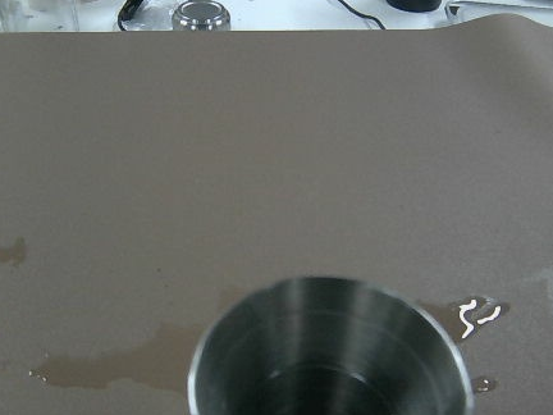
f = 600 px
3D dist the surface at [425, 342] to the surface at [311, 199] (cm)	20.3
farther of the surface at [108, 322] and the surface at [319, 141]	surface at [319, 141]
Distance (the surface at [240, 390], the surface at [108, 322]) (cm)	14.4
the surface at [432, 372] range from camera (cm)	10.8
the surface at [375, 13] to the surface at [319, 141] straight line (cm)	43.4
